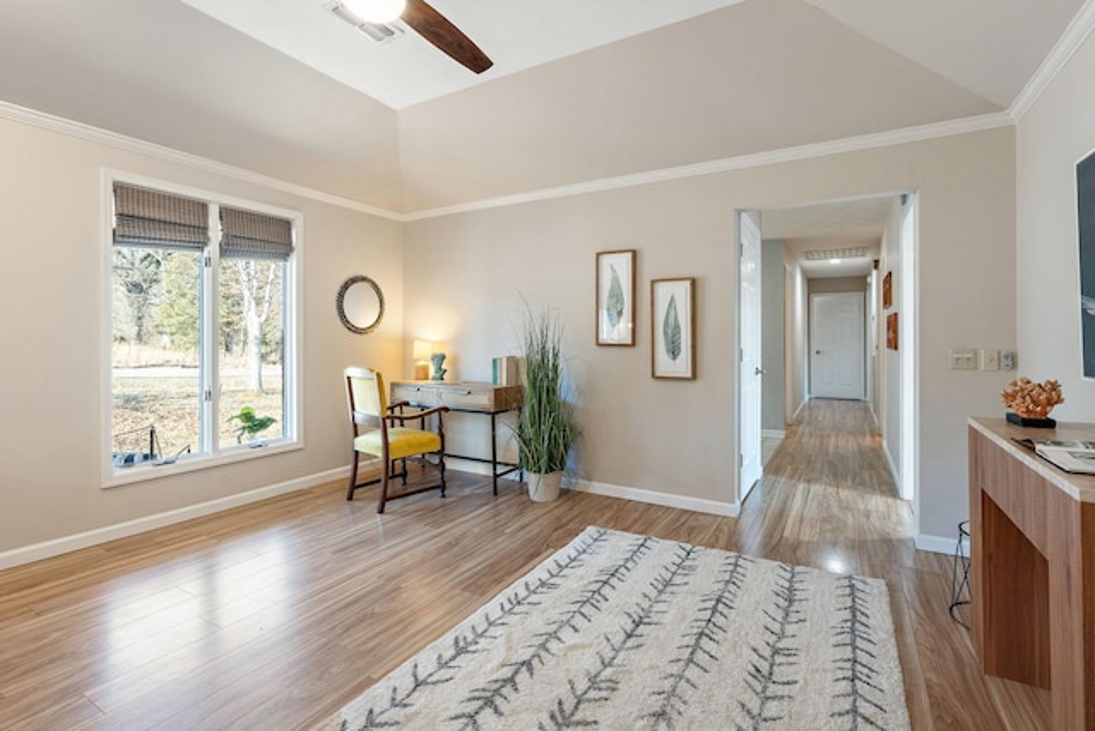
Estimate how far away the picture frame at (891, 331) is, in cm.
469.9
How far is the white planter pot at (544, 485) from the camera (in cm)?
393.9
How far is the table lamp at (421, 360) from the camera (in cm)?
477.3
